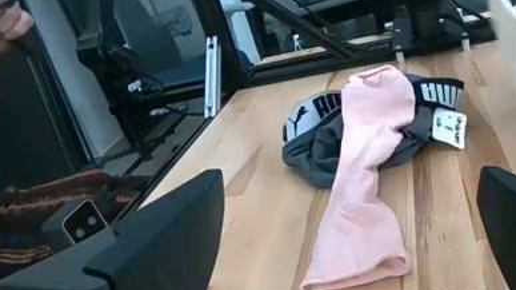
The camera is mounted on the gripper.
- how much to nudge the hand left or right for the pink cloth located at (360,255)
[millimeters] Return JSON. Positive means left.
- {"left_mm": -24}
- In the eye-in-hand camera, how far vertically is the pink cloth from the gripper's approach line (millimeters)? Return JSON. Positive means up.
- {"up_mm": -161}
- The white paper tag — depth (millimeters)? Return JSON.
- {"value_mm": 457}
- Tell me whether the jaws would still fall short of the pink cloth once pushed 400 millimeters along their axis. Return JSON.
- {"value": false}
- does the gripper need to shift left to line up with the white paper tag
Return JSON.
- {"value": false}
